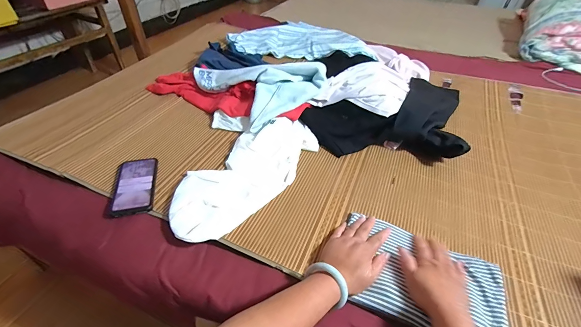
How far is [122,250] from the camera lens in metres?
0.533

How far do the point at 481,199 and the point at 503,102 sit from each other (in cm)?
50.4

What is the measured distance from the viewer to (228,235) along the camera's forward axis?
53.2 centimetres

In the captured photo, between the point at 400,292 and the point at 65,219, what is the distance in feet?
2.120

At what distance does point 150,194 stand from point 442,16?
169.1 centimetres

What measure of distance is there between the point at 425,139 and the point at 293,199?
1.224ft

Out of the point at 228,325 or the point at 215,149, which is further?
the point at 215,149

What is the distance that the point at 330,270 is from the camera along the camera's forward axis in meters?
0.439

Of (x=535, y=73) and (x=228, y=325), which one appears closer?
(x=228, y=325)

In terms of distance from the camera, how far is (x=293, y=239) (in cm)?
54.6

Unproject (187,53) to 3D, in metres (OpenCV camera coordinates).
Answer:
(-0.411, -0.437, 1.143)

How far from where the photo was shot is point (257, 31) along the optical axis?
3.957 feet

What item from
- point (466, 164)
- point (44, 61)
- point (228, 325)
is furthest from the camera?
point (44, 61)

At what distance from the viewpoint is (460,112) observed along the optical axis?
940 mm

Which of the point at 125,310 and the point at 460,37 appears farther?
the point at 460,37

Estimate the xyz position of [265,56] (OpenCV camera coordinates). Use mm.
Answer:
(-98, -412, 1107)

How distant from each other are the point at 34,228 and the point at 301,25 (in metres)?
1.175

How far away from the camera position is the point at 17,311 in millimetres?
825

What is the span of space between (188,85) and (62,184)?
439 mm

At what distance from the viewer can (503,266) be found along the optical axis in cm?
53.3

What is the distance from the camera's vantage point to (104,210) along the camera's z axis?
562mm

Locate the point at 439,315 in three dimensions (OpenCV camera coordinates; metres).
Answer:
(0.200, 0.204, 0.385)

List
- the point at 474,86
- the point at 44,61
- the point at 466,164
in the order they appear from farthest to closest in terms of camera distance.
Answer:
1. the point at 44,61
2. the point at 474,86
3. the point at 466,164
